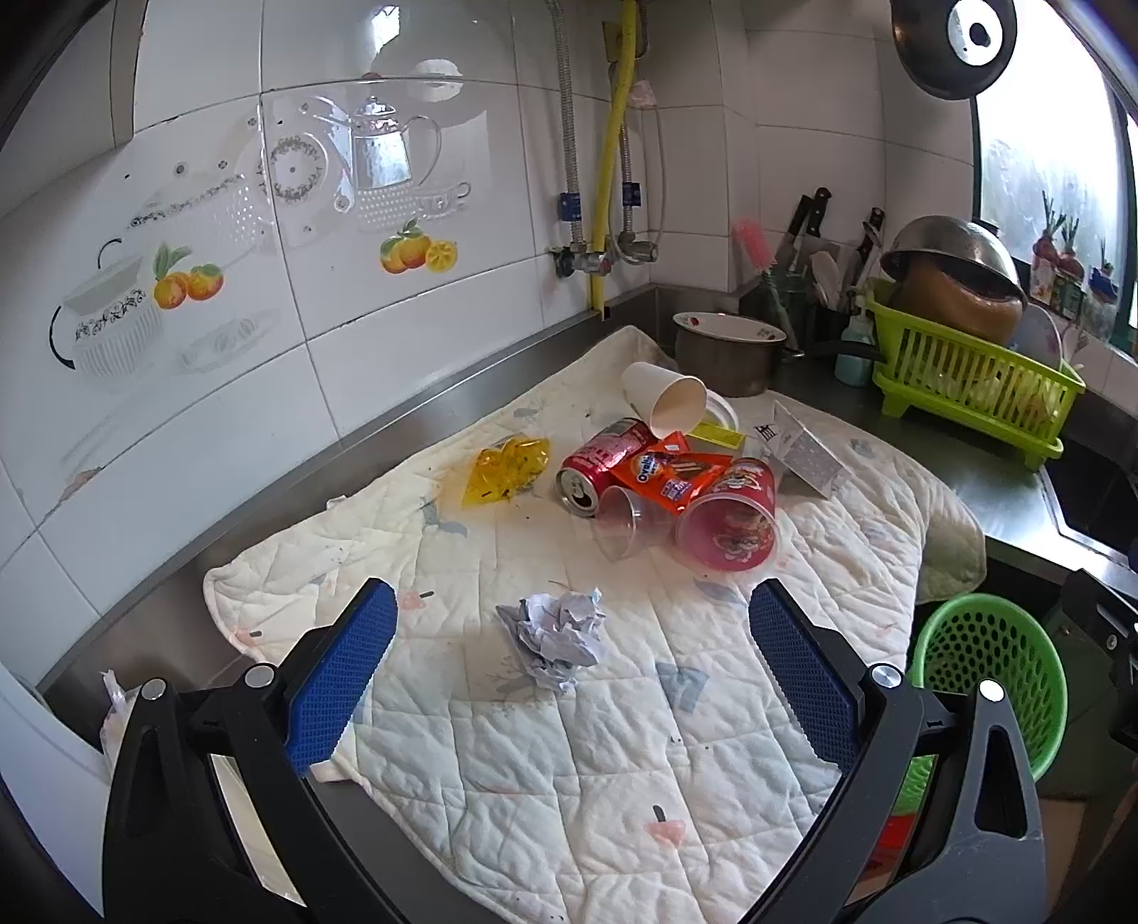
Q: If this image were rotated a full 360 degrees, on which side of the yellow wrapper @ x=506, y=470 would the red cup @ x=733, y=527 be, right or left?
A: right
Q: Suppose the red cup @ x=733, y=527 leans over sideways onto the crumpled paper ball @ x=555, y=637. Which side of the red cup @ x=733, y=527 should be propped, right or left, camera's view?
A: left
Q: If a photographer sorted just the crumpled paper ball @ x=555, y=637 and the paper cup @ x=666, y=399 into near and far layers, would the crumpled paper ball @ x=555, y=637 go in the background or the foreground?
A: the foreground
